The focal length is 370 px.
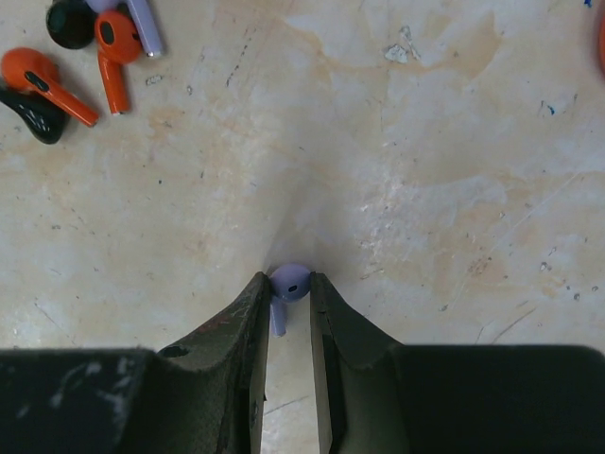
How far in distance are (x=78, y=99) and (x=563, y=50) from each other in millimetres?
171

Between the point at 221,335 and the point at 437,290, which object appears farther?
the point at 437,290

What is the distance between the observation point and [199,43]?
0.127 m

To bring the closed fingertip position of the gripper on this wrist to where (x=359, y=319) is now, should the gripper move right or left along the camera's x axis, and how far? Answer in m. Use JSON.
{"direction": "right", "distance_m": 0.019}

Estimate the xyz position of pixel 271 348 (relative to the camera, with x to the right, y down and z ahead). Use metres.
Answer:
(-0.013, 0.052, 0.162)

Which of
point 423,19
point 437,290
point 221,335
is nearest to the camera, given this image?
point 221,335

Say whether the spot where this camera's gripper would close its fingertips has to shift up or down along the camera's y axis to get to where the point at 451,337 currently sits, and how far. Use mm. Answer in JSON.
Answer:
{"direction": "down", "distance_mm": 26}

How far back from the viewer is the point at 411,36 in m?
0.125

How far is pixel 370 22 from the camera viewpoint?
0.407 feet

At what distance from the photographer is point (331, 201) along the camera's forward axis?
142mm

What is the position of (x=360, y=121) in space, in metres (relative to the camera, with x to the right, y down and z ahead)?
(0.021, -0.039, 0.133)

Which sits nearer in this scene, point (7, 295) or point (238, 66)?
point (238, 66)

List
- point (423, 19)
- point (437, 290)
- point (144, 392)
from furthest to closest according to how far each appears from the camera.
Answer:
point (437, 290) > point (423, 19) > point (144, 392)

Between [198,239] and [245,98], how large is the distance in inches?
2.25

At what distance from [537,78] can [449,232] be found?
0.062m

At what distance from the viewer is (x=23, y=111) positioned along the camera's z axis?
0.405 ft

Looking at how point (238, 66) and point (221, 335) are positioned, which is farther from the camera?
point (238, 66)

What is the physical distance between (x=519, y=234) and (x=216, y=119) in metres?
0.124

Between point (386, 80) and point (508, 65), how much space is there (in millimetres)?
42

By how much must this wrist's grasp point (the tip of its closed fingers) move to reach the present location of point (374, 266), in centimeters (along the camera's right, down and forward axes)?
(3.3, -0.6, 0.0)

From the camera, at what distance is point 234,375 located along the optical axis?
2.45 inches

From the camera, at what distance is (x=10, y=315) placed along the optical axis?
0.160 metres

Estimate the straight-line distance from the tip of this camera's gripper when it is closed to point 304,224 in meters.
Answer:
0.023

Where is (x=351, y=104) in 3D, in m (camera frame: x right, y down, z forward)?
(0.017, -0.045, 0.132)

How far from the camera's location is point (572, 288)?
0.150 metres

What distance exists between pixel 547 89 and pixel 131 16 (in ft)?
0.473

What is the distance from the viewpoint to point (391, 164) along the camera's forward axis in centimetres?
13.8
